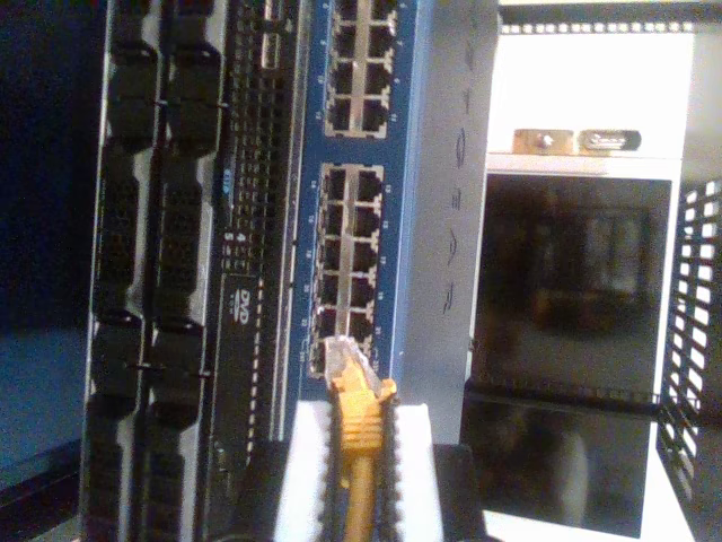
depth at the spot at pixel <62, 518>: 415 millimeters
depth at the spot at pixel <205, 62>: 274 millimeters
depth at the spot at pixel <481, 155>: 451 millimeters
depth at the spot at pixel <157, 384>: 287 millimeters
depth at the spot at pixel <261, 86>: 271 millimeters
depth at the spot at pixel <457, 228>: 392 millimeters
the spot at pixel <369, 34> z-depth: 264 millimeters
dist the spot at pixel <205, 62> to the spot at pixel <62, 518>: 296 millimeters
